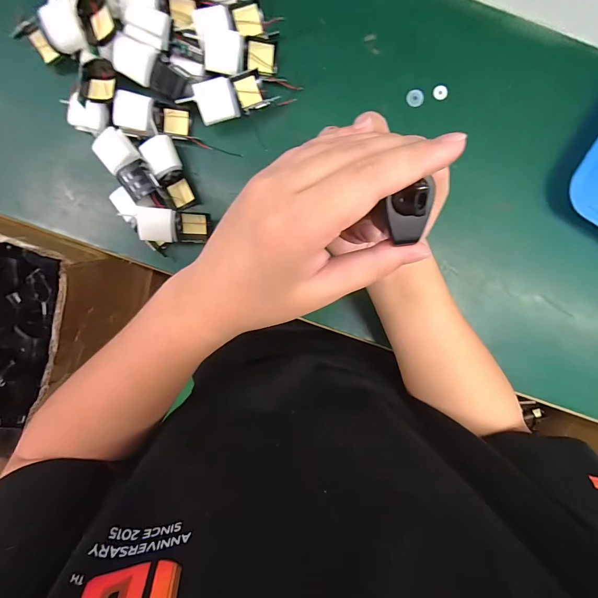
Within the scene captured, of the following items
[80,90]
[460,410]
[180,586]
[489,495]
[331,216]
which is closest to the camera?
[331,216]

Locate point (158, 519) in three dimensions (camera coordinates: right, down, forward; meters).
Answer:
(-0.087, 0.137, 0.198)

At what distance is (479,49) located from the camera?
34.9cm

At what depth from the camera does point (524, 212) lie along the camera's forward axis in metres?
0.368

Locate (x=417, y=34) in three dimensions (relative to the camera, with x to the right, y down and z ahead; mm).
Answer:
(130, -291, 350)

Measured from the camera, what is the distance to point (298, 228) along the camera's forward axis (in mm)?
142

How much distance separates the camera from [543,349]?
39.8 centimetres

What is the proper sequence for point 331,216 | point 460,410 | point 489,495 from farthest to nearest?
point 460,410 → point 489,495 → point 331,216

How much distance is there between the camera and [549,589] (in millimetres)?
164

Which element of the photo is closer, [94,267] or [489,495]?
[489,495]

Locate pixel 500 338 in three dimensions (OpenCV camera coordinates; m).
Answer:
(0.252, 0.050, 0.399)

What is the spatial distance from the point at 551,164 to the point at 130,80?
0.465m

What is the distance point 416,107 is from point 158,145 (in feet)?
0.960

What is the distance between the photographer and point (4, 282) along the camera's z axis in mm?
453

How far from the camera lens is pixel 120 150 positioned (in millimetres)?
339

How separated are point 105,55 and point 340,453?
1.432ft

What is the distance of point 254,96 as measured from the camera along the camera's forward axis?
34.7cm

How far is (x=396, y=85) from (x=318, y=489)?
411mm

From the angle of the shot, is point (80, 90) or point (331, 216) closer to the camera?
point (331, 216)

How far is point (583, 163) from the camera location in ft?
1.126

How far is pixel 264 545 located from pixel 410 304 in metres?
0.215

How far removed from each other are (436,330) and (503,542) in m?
0.158

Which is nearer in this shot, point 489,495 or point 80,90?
point 489,495
